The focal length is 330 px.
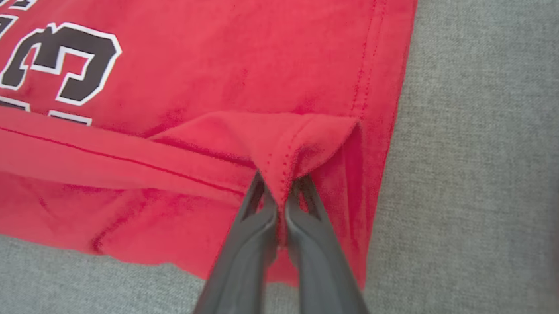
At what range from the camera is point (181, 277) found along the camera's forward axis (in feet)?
0.45

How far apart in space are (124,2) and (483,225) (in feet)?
0.65

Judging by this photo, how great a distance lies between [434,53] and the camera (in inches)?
5.15

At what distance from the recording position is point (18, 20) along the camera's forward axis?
0.19 meters

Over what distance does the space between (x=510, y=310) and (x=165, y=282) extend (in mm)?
128

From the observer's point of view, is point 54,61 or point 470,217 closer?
point 470,217

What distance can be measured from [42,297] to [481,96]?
21.1 centimetres

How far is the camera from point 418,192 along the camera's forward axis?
12.1cm

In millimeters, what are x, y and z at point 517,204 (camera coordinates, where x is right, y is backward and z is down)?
(84, -112, 17)

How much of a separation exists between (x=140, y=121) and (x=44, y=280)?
0.09m

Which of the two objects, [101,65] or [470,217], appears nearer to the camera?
[470,217]

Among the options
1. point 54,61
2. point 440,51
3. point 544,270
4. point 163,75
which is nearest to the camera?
point 544,270

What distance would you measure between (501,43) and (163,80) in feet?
0.48

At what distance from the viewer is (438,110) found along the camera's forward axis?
0.12 meters

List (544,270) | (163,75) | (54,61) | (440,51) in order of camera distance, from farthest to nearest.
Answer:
(54,61) > (163,75) > (440,51) > (544,270)

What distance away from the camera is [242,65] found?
144 millimetres

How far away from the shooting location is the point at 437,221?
0.12m

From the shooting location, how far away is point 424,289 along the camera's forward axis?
0.12 metres

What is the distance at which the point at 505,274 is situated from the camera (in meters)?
0.11

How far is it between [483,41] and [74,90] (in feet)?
0.64

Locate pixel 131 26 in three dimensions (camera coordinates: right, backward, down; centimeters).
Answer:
(-7.7, -16.8, -6.8)

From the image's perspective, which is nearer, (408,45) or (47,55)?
(408,45)

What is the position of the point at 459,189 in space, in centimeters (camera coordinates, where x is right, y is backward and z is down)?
(6.6, -11.8, 1.2)
